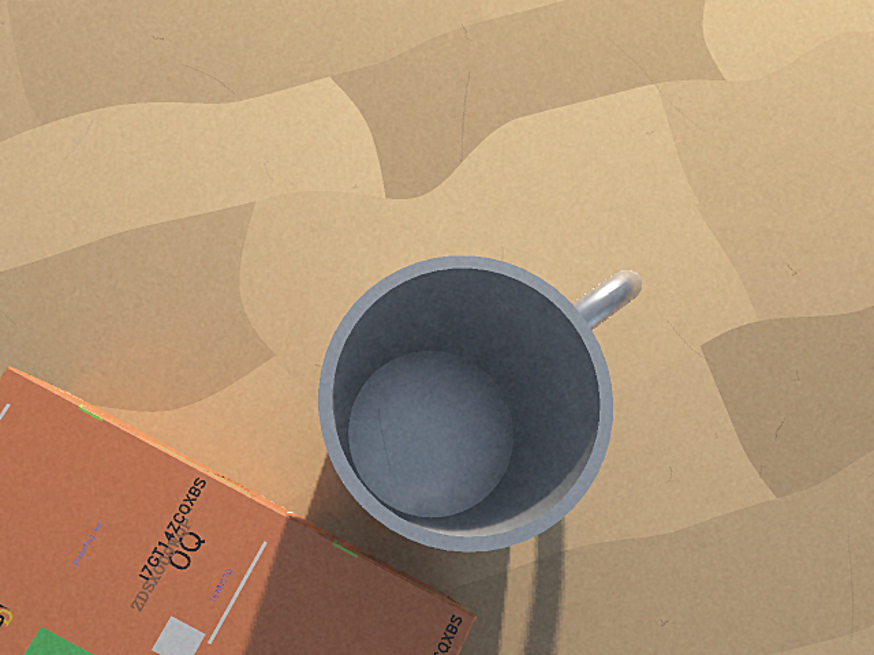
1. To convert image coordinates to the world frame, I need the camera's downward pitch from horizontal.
About 75 degrees.
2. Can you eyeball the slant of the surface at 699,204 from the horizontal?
About 0 degrees.
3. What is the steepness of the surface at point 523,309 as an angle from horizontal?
About 88 degrees.
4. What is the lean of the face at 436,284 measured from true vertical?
About 2 degrees.
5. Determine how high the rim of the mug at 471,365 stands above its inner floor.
About 8.8 centimeters.
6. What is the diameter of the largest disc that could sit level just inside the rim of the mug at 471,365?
About 7.2 centimeters.
